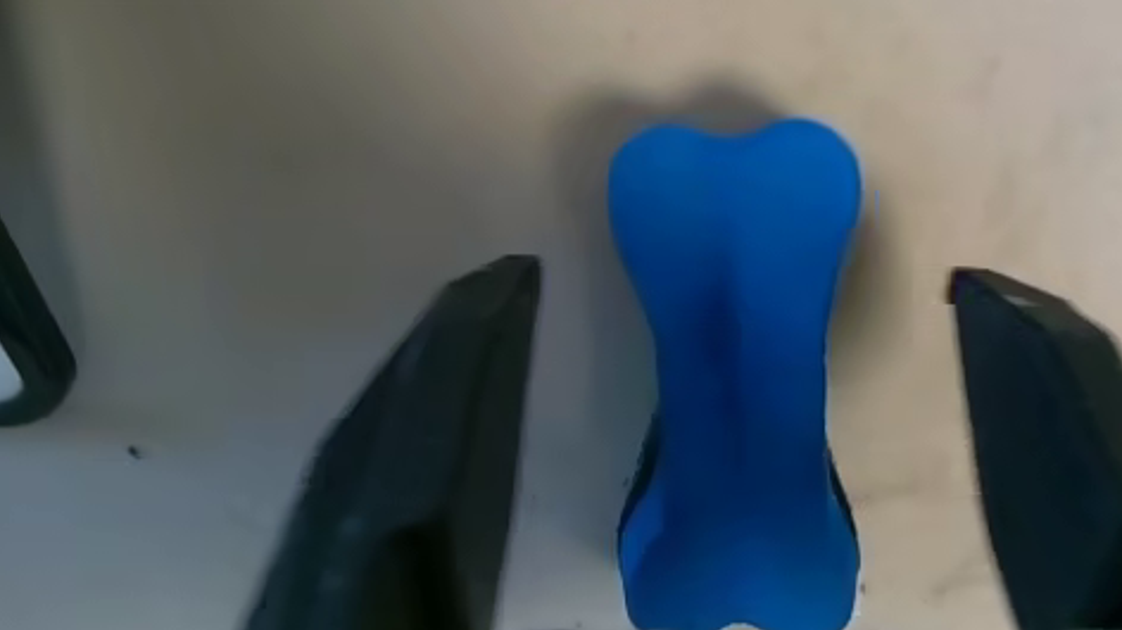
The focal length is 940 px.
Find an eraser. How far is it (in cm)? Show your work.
Pixel: (740, 374)
Opposite edges: (735, 134), (735, 624)
Size in the image = 624 - 134 = 490 px
True size ~ 5.9 cm
Distance from the camera = focal length * true size / size in the image = 940 * 5.9 / 490 = 11.3 cm
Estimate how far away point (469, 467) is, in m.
0.077
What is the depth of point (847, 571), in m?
0.114
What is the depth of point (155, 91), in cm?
12.7
